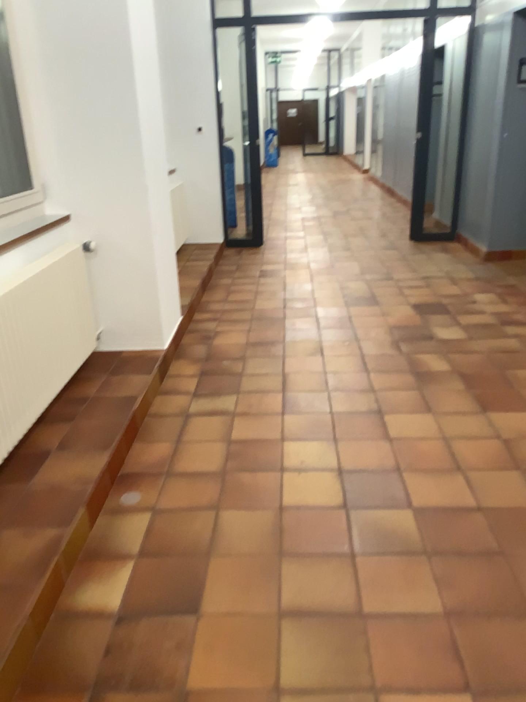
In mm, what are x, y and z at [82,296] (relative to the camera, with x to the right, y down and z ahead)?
(-997, -261, 3215)

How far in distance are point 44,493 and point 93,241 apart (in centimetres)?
165

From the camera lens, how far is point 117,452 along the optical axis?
255cm

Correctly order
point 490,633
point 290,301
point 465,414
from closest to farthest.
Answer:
1. point 490,633
2. point 465,414
3. point 290,301

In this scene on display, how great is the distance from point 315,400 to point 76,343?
4.28 ft

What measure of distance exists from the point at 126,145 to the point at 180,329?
140cm

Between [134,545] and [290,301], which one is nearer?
[134,545]

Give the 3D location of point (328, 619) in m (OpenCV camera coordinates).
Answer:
(0.20, 0.82, 1.73)

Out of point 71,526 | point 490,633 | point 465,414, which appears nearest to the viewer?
point 490,633

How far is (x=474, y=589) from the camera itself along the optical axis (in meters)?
1.82

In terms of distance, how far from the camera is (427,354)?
3.60 m

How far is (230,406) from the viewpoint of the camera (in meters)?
3.04

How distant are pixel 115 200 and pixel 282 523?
2.03 metres

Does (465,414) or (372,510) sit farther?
(465,414)

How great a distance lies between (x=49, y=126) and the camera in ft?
10.1

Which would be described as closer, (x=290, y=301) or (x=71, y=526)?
(x=71, y=526)

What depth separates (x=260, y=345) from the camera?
382 centimetres

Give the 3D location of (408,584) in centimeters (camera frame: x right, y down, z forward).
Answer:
(47, 77, 185)

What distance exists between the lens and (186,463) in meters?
2.55

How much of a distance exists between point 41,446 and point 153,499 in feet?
1.86

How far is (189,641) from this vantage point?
5.48 ft

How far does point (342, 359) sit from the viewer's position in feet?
11.7

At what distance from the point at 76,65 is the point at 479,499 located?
9.22 feet
